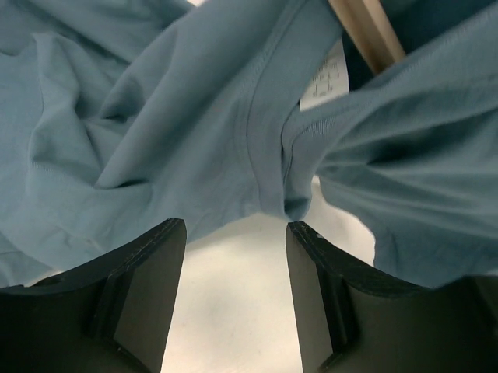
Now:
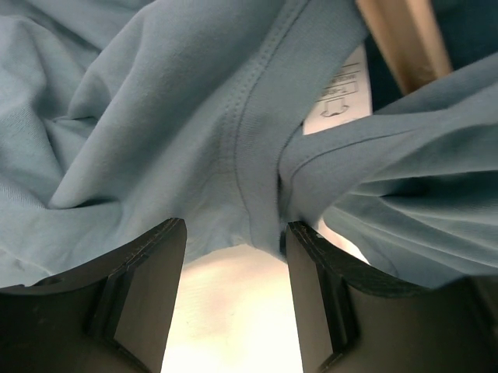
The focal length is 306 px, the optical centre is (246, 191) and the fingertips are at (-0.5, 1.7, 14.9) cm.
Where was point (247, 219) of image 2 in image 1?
[257, 189]
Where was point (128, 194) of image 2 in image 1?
[156, 176]
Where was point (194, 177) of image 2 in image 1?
[215, 153]
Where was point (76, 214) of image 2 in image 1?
[118, 193]
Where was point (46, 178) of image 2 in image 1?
[89, 166]
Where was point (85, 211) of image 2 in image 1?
[125, 191]
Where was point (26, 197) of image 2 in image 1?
[78, 181]
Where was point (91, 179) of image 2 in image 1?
[129, 163]
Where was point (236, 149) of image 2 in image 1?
[248, 127]
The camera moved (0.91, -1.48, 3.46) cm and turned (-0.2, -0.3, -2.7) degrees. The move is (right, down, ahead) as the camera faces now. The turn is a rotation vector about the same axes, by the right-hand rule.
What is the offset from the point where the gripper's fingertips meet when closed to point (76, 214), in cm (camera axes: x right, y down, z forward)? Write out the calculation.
Same point in image 1: (118, 193)
Lens distortion: small
Corrected for the turn = (118, 193) rotated by (0.2, 0.3, 2.7) degrees = (120, 186)
Shift in x = 120 - 76 = 44 px
Pixels from centre = 120 - 246 = -126 px
Depth = (focal length * move right - pixels from centre * move ahead) / shift = (306 * 0.91 - (-126) * 3.46) / 44 = (278.46 - (-435.96)) / 44 = 714.42 / 44 = 16.2 cm
Right of the camera = (x - centre x) * depth / focal length = (76 - 246) * 16.2 / 306 = -9.0 cm
Down from the camera = (y - centre y) * depth / focal length = (214 - 191) * 16.2 / 306 = 1.2 cm
From the fingertips = (right, down, depth) - fingertips = (-9.0, 1.2, 16.2) - (-0.5, 1.7, 14.9) = (-8.5, -0.5, 1.3) cm
Between the fingers? no
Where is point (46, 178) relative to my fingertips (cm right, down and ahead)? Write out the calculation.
Same point in image 1: (89, 166)
Lens distortion: small
Corrected for the turn = (89, 166) rotated by (0.2, 0.3, 2.7) degrees = (92, 158)
Shift in x = 92 - 46 = 46 px
Pixels from centre = 92 - 246 = -154 px
Depth = (focal length * move right - pixels from centre * move ahead) / shift = (306 * 0.91 - (-154) * 3.46) / 46 = (278.46 - (-532.84)) / 46 = 811.3 / 46 = 17.6 cm
Right of the camera: about -11.7 cm
Down from the camera: about -0.7 cm
From the fingertips = (right, down, depth) - fingertips = (-11.7, -0.7, 17.6) - (-0.5, 1.7, 14.9) = (-11.2, -2.4, 2.7) cm
Between the fingers? no
